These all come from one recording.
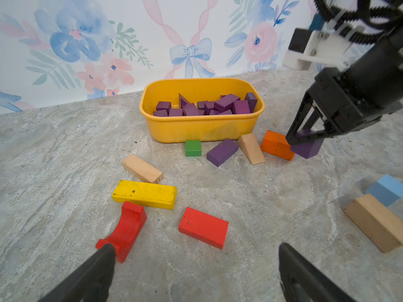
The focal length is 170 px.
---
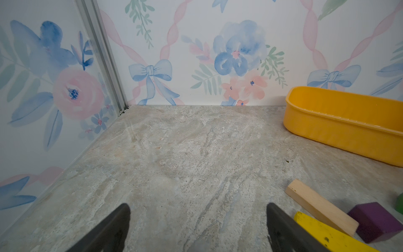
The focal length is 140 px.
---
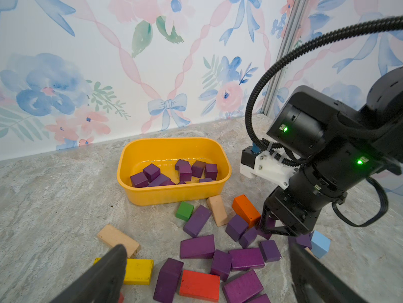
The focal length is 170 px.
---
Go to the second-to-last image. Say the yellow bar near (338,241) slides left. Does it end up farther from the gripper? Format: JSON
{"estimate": false}
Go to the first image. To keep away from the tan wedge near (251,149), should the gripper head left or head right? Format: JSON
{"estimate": "left"}
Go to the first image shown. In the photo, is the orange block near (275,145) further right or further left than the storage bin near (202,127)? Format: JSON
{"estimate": "right"}
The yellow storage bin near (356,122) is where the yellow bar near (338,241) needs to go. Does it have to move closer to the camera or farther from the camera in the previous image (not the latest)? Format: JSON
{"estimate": "farther"}
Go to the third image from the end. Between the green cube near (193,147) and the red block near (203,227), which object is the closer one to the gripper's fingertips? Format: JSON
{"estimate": "red block"}
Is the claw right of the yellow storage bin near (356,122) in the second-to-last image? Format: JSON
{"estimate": false}
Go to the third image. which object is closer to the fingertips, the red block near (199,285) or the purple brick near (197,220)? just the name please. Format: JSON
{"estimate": "red block"}
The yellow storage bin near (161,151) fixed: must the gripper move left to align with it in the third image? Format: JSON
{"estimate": true}
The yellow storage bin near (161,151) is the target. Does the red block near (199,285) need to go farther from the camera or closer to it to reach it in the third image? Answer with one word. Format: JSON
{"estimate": "farther"}
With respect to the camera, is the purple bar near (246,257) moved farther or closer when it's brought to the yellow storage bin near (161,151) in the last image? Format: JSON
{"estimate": "farther"}
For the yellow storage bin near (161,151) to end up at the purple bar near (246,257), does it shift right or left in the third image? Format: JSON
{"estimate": "right"}
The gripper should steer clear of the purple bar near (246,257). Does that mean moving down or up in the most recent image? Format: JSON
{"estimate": "up"}
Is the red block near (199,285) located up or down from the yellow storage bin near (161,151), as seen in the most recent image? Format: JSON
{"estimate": "down"}
